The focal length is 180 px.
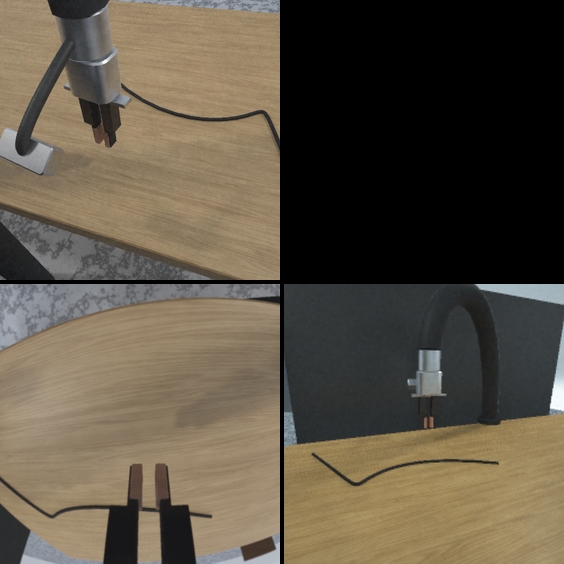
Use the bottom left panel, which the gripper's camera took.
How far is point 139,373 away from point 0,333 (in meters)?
1.04

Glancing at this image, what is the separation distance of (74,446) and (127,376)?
0.10 m

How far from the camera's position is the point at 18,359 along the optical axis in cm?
13.7

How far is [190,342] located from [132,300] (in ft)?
2.27

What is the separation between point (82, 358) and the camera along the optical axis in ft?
0.46

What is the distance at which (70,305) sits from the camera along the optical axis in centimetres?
64.5

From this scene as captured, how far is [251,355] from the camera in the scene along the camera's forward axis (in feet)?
0.43

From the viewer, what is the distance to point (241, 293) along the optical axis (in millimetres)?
575

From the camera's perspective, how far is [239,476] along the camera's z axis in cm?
21.8

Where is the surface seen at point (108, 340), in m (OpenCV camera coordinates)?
(-0.025, -0.066, 0.131)

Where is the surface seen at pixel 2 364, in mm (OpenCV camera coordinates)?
(-141, -60, 139)

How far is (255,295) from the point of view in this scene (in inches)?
22.28

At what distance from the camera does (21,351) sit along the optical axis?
133 millimetres

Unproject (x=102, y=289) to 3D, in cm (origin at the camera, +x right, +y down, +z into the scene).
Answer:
(-17.0, -57.8, 60.9)

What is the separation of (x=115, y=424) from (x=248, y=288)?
2.964 feet

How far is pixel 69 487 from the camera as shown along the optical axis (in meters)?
0.23
